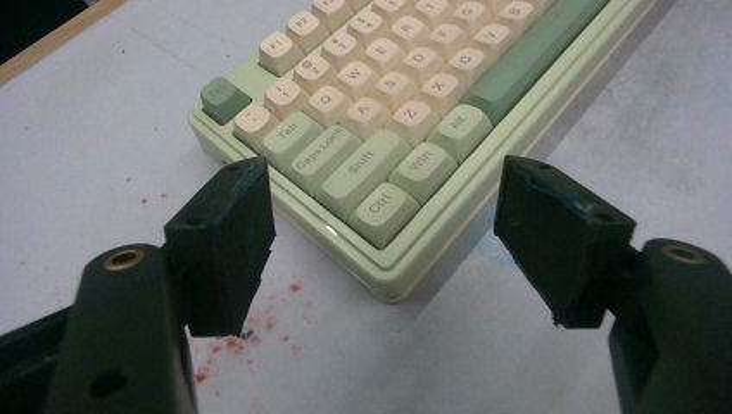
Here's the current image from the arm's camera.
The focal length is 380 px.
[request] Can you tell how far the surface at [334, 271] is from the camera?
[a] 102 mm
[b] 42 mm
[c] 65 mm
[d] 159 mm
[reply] [d] 159 mm
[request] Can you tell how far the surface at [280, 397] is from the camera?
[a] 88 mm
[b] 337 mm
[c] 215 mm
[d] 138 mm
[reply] [d] 138 mm
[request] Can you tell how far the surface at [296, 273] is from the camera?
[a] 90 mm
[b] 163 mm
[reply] [b] 163 mm
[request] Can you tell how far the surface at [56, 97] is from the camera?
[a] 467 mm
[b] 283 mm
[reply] [b] 283 mm
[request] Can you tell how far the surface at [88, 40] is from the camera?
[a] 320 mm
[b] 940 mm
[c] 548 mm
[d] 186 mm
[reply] [a] 320 mm
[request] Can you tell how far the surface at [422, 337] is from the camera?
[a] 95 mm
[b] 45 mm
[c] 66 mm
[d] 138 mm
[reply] [d] 138 mm
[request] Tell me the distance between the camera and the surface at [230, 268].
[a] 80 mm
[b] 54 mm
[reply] [a] 80 mm
